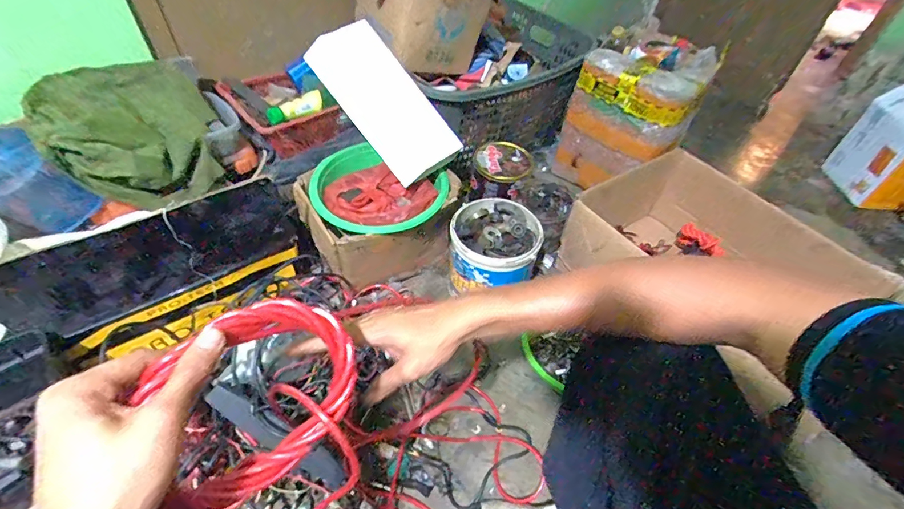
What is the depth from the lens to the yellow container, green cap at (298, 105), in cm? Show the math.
Edges: (267, 120), (322, 98)
Real size across the line of sight ~ 11.9 cm
Size in the image = sqrt((322 - 267)**2 + (120 - 98)**2) = 59 px
Focal length ~ 430 px
Depth = focal length * real size / size in the image = 430 * 11.9 / 59 = 86.7 cm
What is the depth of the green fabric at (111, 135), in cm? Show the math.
Edges: (23, 118), (217, 118)
Real size across the line of sight ~ 35.4 cm
Size in the image = 217 - 23 = 194 px
Depth = focal length * real size / size in the image = 430 * 35.4 / 194 = 78.5 cm
